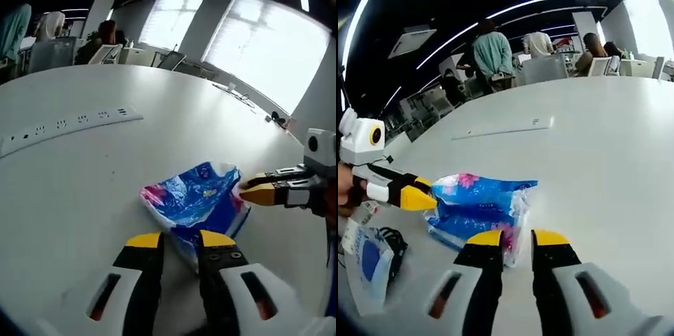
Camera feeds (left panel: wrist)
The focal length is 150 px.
i need the depth for the white table at (x=58, y=183)
I need it in centimeters.
=> 14 cm.
The spot at (x=286, y=75) and the spot at (x=201, y=161): which is further from the camera?
=> The spot at (x=286, y=75).
What depth would a depth sensor at the camera report for the spot at (x=246, y=184)? I need it in centimeters.
=> 19 cm.
Please report the distance between the lens and the spot at (x=300, y=131). I need it in centimeters.
=> 130 cm.
Of the two, the spot at (x=196, y=184) and the spot at (x=74, y=249), which is closest to the camera?
=> The spot at (x=74, y=249).
does the camera sit more than 60 cm from the spot at (x=260, y=143)
=> No.
